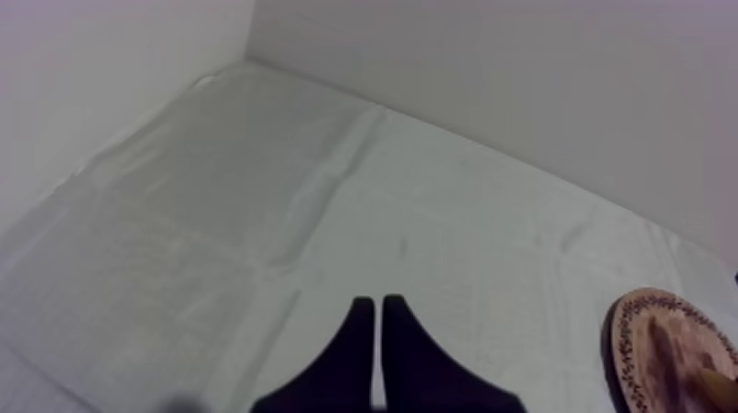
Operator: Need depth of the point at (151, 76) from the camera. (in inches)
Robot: It's about 17.6 inches away.
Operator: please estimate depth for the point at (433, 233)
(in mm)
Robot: I'd say 427 millimeters.
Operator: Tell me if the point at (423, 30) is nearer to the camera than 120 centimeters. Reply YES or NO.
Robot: YES
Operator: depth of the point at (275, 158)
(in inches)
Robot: Close to 18.0 inches.
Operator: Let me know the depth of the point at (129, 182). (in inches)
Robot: Close to 15.1 inches.
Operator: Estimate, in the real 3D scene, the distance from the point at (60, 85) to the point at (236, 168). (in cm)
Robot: That's roughly 21.2 centimeters.
